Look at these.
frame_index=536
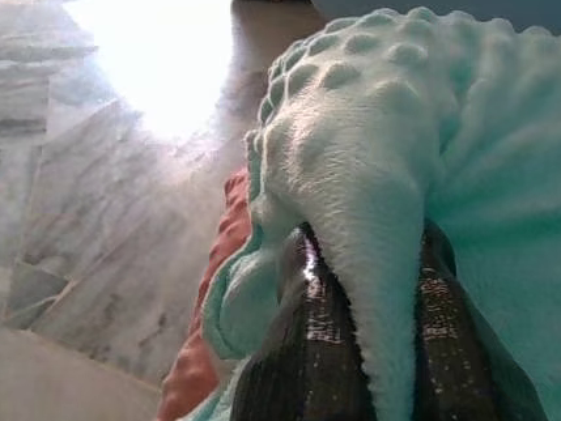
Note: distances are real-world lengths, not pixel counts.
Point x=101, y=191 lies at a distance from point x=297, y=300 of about 100.4cm.
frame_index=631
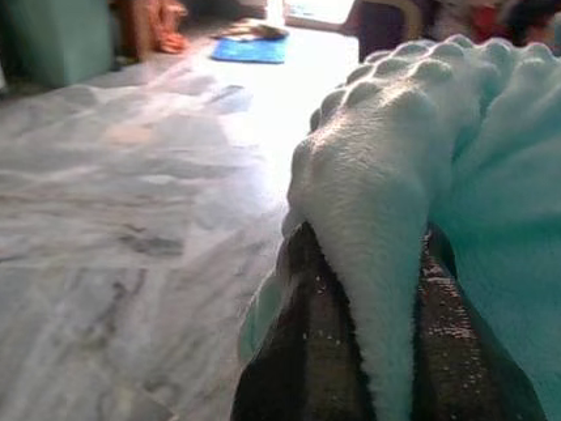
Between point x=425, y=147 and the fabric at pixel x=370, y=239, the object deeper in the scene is point x=425, y=147.
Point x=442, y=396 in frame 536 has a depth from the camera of 5.8cm.
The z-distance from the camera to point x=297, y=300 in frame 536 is 6.9cm.
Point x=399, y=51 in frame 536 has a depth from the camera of 12.3cm.
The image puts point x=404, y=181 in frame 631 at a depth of 7.6cm.
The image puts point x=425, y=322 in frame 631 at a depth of 6.5cm.
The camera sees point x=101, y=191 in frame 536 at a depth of 101.7cm.
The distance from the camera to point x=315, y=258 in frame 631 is 7.3cm.
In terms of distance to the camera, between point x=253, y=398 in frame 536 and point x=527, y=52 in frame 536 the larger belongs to point x=527, y=52 in frame 536.
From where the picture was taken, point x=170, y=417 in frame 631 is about 102.6cm away.
